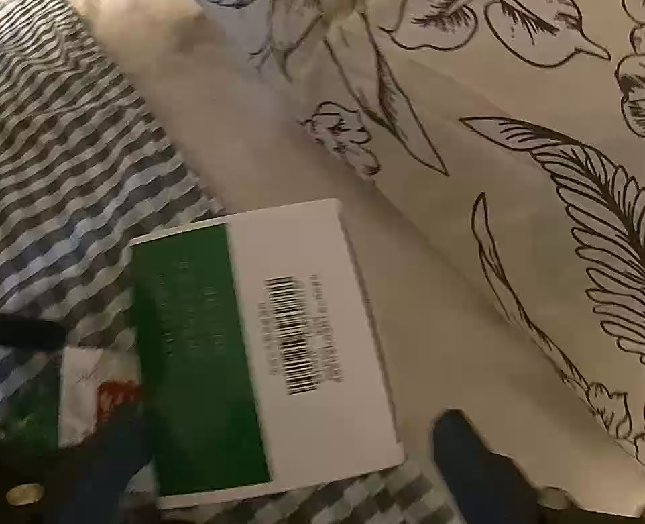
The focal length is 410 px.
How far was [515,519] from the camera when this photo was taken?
6.3 cm

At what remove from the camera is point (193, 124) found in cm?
20.5

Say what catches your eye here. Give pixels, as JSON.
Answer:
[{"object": "floral pillow", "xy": [591, 70]}]

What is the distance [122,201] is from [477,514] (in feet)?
0.658

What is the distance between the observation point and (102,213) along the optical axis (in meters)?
0.192

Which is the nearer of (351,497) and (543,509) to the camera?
(543,509)

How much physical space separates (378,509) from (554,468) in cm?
8.6

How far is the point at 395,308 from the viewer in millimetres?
183

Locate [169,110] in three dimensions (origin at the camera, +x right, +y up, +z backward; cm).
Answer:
(-8.3, 8.5, -20.6)

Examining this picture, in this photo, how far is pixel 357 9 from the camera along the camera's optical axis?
12.9cm

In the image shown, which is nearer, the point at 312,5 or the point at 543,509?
the point at 543,509

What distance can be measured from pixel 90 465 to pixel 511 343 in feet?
0.574

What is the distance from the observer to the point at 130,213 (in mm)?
190

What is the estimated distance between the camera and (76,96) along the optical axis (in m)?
0.211

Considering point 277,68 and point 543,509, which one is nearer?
point 543,509

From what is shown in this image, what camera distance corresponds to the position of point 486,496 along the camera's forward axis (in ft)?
0.242

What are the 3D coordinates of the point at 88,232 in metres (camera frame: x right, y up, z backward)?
(-0.121, 0.018, -0.189)

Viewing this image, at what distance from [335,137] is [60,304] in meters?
0.155
